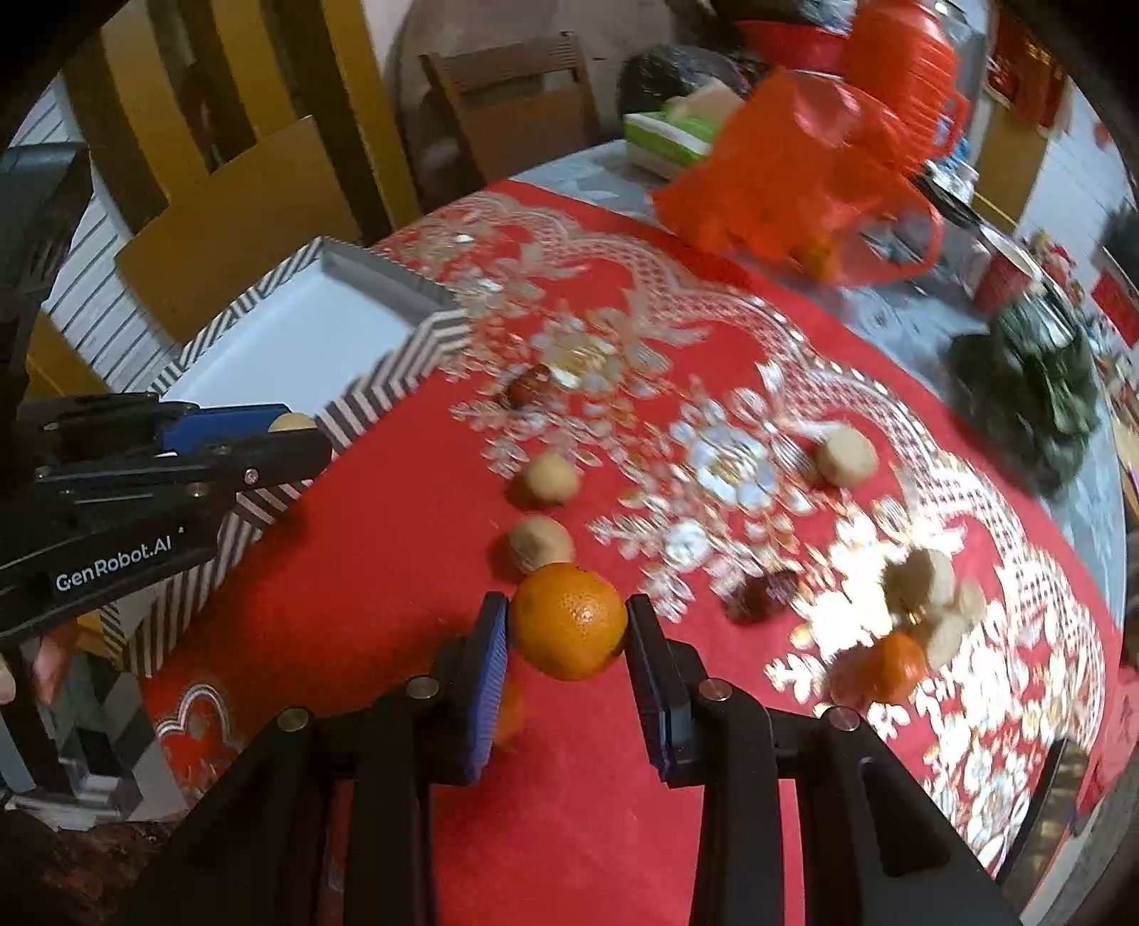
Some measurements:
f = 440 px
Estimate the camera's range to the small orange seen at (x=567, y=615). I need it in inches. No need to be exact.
4 in from the camera.
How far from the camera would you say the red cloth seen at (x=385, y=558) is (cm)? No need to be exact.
Looks like 21 cm.
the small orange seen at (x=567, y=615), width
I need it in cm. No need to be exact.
The small orange seen at (x=567, y=615): about 3 cm.
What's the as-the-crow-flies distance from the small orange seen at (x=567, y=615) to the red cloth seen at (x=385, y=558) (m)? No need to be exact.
The distance is about 0.14 m.
